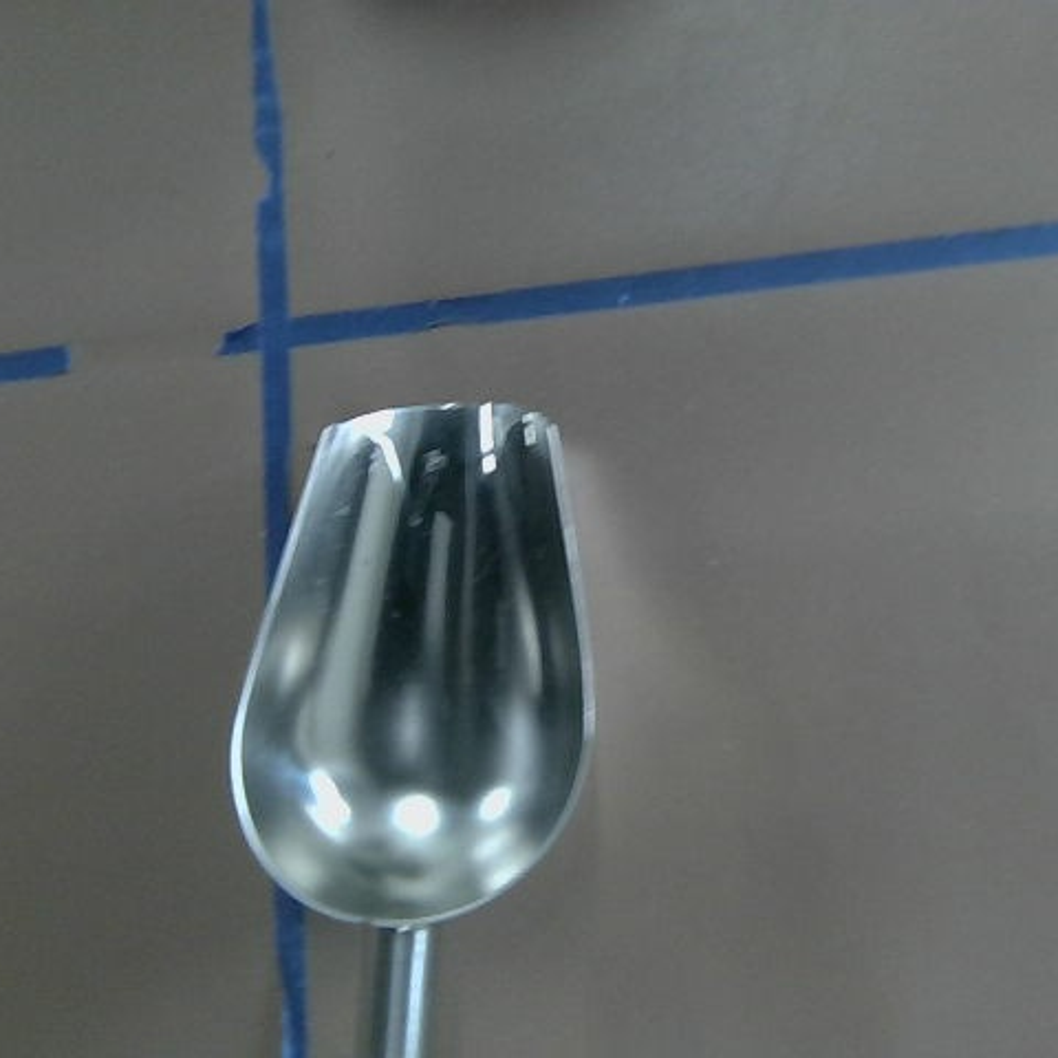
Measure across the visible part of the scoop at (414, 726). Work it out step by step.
True size ≈ 15.3 cm
Opposite edges: (360, 921), (505, 403)
Apparent size = √((505 - 360)² + (921 - 403)²) = 538 px
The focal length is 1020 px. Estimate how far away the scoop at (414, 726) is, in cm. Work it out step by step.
Depth = focal length × true size / apparent size = 1020 × 15.3 / 538 = 29.0 cm
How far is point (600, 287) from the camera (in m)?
0.32
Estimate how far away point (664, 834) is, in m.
0.30
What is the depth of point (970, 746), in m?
0.29
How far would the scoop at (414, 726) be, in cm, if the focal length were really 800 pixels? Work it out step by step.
Depth = focal length × true size / apparent size = 800 × 15.3 / 538 = 22.8 cm
